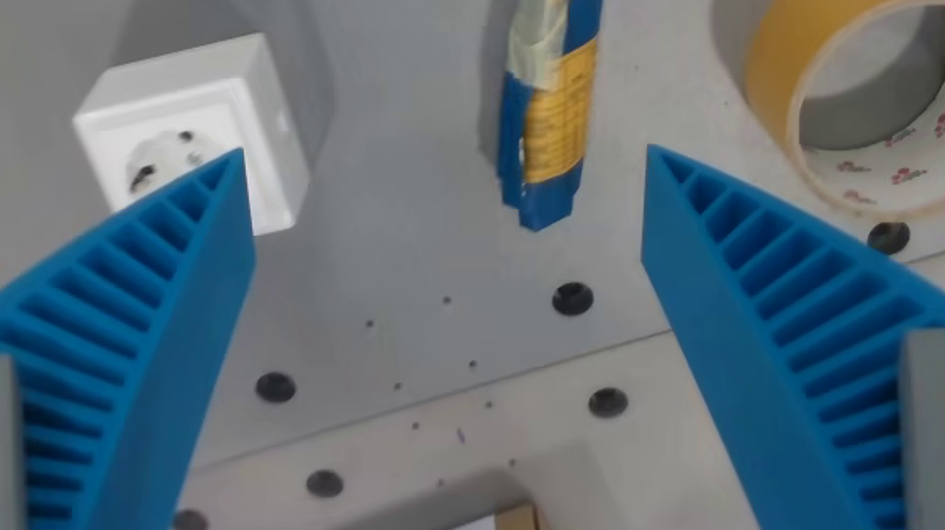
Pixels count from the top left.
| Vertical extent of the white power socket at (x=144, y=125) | 5 centimetres |
